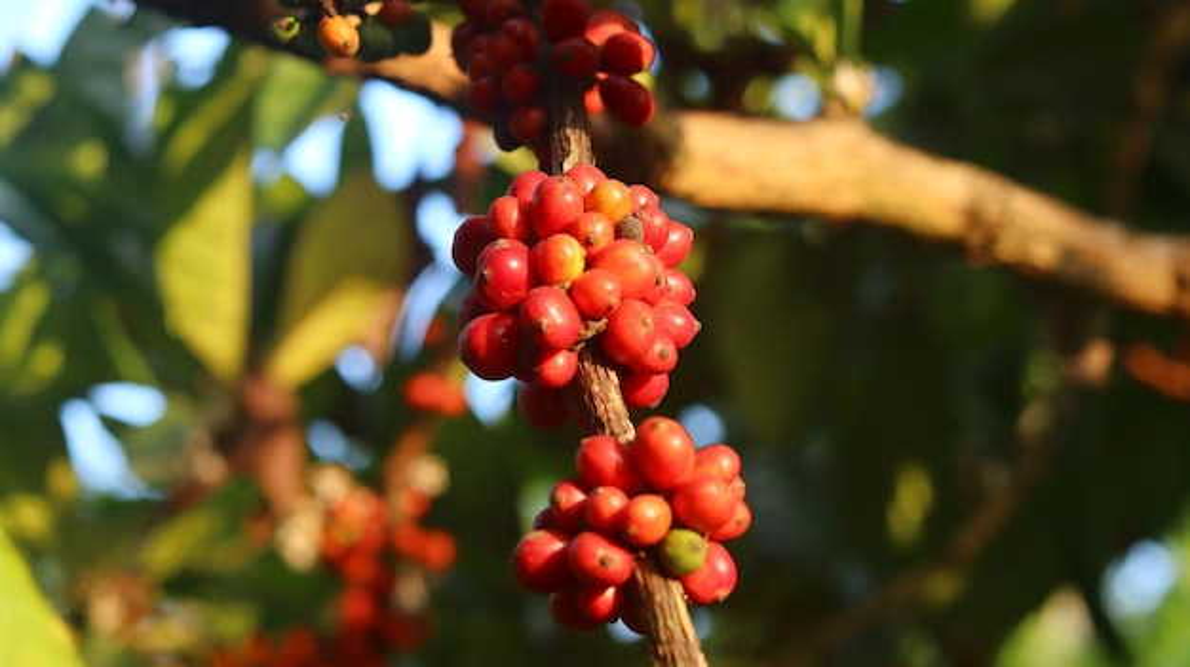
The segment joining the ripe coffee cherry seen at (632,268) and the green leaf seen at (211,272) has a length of 44.1 cm.
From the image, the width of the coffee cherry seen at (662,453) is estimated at 1.4 cm.
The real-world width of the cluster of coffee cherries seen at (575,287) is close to 4.4 cm.
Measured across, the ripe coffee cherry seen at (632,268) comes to 1.0 cm.
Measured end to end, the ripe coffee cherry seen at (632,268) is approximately 1.4 cm.
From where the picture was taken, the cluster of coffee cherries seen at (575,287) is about 39.0 cm away.
